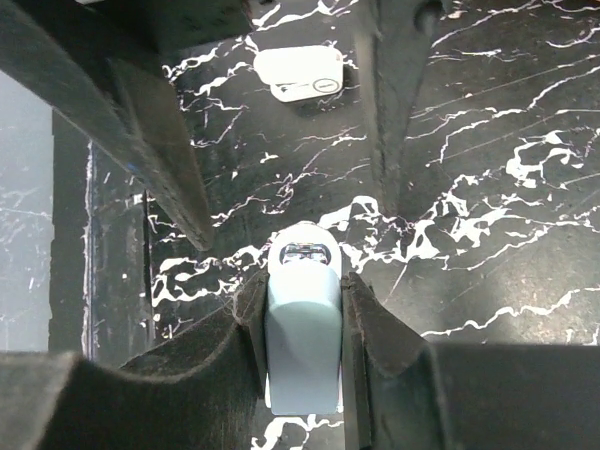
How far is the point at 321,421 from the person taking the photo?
0.30 metres

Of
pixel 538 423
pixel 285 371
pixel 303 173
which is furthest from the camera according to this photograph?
pixel 303 173

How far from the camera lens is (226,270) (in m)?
0.37

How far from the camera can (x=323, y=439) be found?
0.990 feet

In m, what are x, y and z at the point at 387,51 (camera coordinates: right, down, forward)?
(0.024, -0.046, 0.115)

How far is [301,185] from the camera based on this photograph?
1.156 ft

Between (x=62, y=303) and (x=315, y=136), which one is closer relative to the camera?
(x=315, y=136)

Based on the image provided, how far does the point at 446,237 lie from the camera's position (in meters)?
0.29

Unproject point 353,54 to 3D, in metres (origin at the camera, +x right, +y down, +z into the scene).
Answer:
(0.045, -0.141, 0.358)

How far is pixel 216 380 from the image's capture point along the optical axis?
71 mm

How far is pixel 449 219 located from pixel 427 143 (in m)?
0.06

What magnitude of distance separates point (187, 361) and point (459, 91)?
0.30 m

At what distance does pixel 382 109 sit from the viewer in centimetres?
12.9

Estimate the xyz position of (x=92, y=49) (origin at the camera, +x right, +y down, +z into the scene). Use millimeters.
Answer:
(-54, -46, 118)

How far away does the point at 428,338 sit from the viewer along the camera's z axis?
0.29 m

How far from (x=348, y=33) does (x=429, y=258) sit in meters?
0.20

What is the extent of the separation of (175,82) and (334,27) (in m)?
0.17

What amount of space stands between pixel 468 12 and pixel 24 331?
50.6 centimetres

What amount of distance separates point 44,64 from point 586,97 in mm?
305

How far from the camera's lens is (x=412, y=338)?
0.282ft

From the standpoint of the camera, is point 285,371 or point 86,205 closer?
point 285,371

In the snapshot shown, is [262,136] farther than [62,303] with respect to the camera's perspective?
No

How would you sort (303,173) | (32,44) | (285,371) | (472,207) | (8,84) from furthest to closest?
(8,84) > (303,173) > (472,207) > (285,371) > (32,44)
